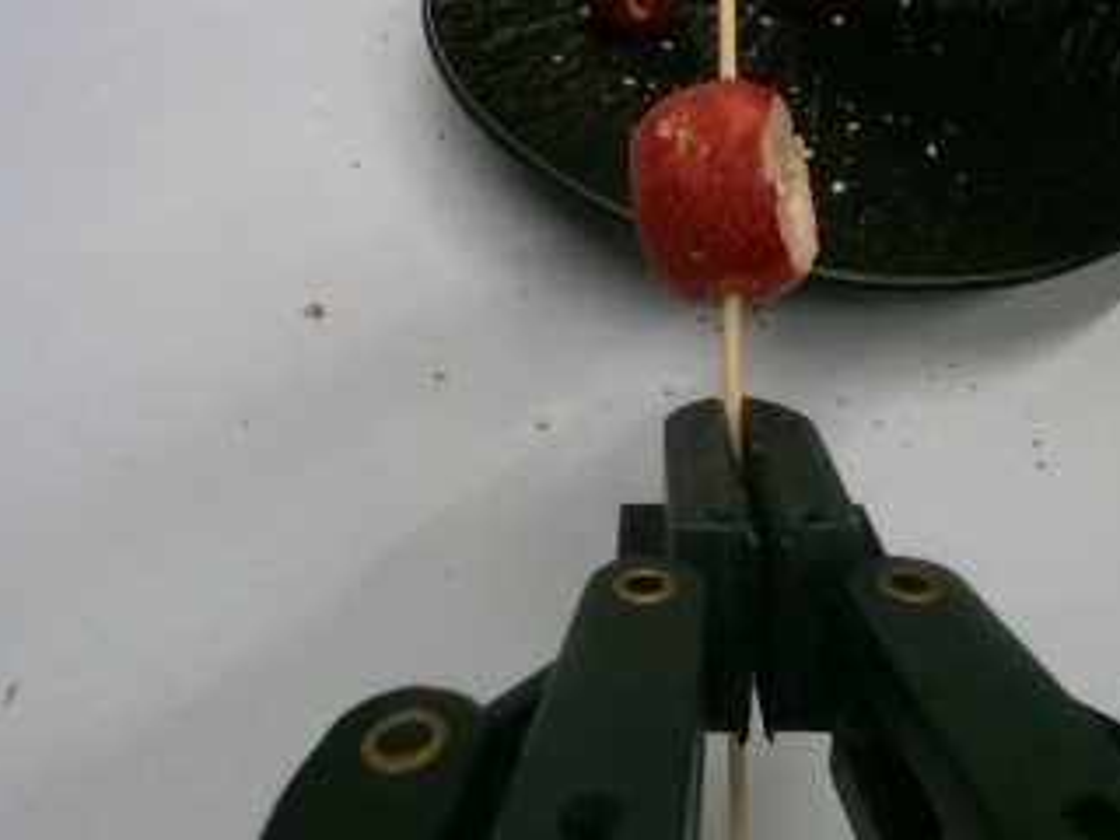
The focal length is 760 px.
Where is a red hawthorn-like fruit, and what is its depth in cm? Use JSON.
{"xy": [719, 169], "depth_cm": 8.5}
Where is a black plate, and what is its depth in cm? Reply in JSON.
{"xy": [995, 113], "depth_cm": 20.8}
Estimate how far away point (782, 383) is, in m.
0.16
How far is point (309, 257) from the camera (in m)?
0.17
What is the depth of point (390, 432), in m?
0.15
